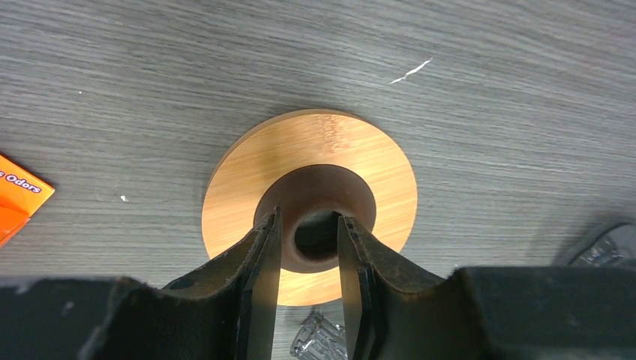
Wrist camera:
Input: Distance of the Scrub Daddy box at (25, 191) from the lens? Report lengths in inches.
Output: 6
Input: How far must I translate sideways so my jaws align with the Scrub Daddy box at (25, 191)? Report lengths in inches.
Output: 5 left
